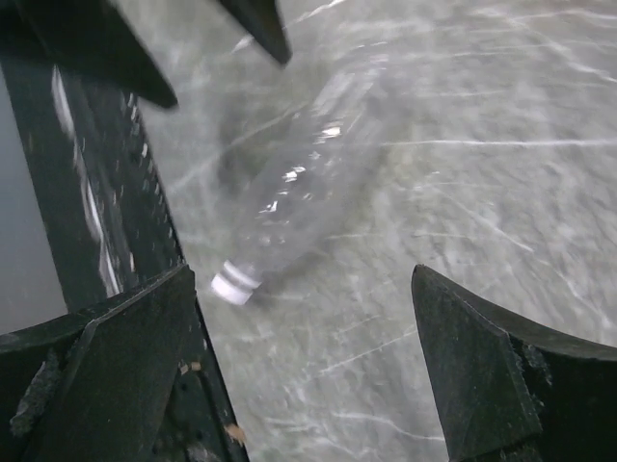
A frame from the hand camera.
> How long is the bottle at its longest point?
roughly 228 mm
> Can you tell whether the bottle is broader than 50 mm?
yep
> Give an estimate of the distance between the bottle seen at (294, 202) and the white cap seen at (226, 291).
roughly 91 mm
> From the camera, how far is the white cap?
roughly 283 mm
